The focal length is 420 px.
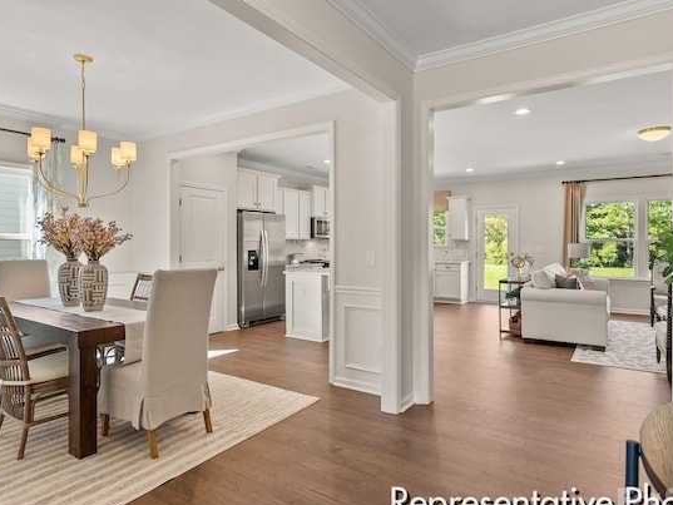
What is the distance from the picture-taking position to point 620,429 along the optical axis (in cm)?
277

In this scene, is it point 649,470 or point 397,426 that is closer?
point 649,470

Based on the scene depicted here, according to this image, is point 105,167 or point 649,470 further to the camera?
point 105,167

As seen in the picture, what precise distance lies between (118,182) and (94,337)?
3.65m

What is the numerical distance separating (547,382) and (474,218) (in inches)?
235

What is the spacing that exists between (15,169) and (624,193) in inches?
364

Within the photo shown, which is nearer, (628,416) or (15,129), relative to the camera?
(628,416)

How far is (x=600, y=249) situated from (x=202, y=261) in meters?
7.15

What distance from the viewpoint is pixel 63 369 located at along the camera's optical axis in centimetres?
267

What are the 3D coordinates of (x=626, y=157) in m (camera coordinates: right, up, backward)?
(4.86, 1.60, -7.00)

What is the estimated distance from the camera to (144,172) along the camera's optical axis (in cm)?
559

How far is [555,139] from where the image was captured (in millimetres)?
5909

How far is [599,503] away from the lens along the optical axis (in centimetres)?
194

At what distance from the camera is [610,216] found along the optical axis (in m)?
7.79

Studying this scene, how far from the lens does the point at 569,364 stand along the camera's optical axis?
4372 mm

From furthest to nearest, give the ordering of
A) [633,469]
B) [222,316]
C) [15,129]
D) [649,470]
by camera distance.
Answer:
[222,316]
[15,129]
[633,469]
[649,470]

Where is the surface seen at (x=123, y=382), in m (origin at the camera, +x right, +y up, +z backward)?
(-1.28, -0.79, -2.56)

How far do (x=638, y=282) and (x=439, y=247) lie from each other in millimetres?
3829

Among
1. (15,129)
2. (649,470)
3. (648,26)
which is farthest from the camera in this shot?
(15,129)

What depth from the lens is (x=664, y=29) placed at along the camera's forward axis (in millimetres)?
2438

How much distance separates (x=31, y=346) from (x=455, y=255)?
804 cm

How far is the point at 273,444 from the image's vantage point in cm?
262

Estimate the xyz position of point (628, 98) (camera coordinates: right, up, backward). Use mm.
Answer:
(2979, 1570, -4262)
